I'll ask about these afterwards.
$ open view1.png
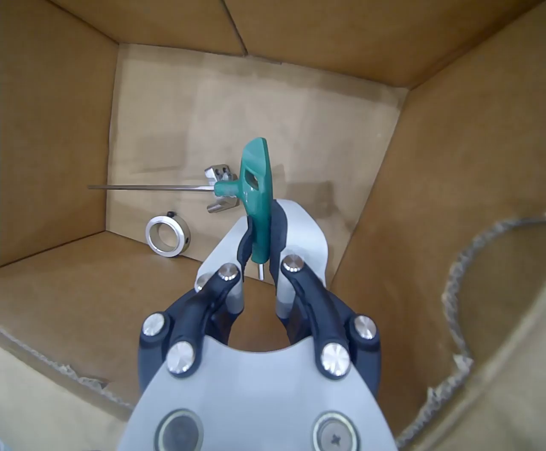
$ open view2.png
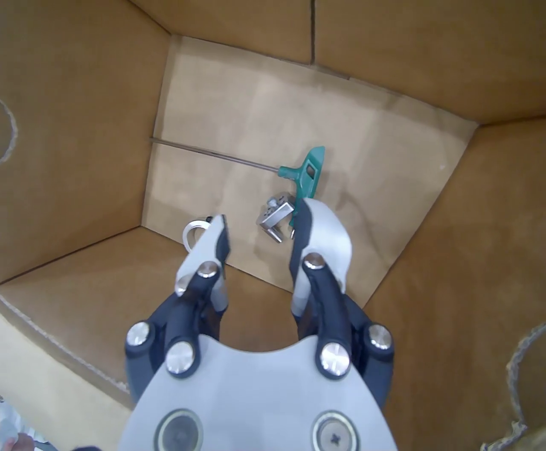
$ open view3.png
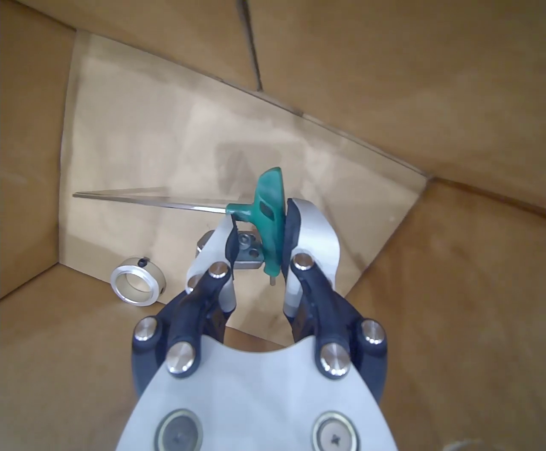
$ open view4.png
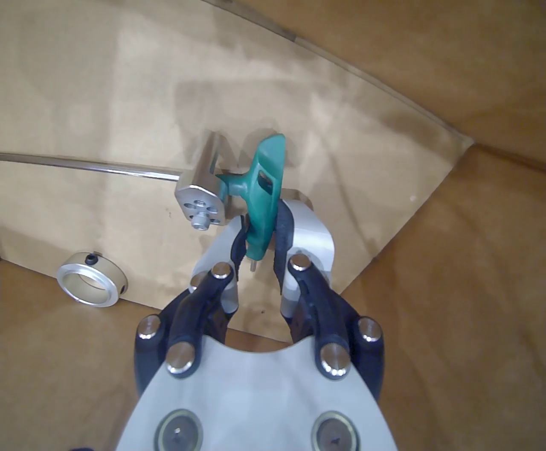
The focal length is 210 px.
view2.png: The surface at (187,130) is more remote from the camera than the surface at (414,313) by 6.6 centimeters.
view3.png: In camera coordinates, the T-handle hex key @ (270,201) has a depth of 11.2 centimeters.
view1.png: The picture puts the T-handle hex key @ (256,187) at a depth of 11.4 centimeters.
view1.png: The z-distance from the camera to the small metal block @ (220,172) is 19.7 centimeters.
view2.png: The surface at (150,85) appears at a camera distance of 19.6 centimeters.
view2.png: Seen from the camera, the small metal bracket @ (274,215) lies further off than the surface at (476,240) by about 8.1 centimeters.
